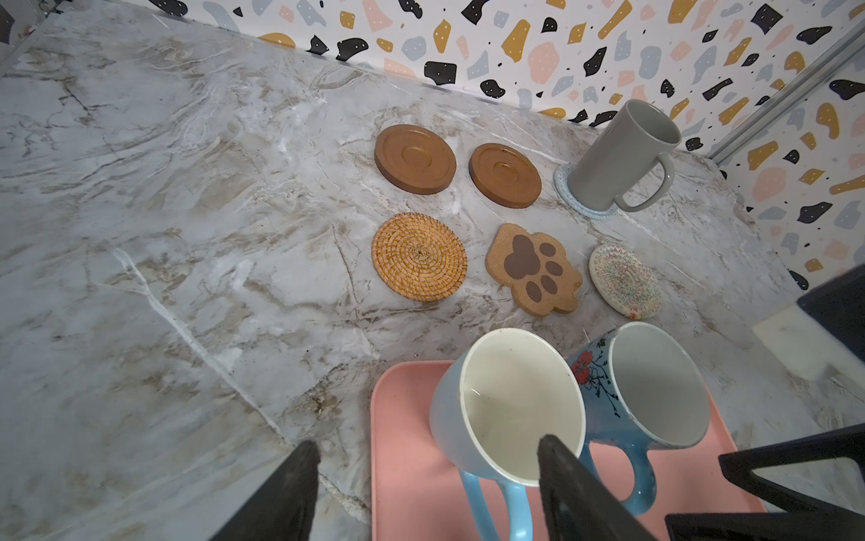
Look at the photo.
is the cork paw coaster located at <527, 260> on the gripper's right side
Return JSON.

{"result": true}

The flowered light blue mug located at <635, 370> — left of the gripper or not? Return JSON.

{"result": false}

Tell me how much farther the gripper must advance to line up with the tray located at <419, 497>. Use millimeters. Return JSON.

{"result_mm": 75}

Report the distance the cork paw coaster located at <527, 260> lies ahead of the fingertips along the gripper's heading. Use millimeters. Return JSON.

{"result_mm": 276}

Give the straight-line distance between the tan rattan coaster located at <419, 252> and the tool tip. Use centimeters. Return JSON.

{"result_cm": 25.0}

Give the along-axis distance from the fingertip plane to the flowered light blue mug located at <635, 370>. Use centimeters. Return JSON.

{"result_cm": 13.0}

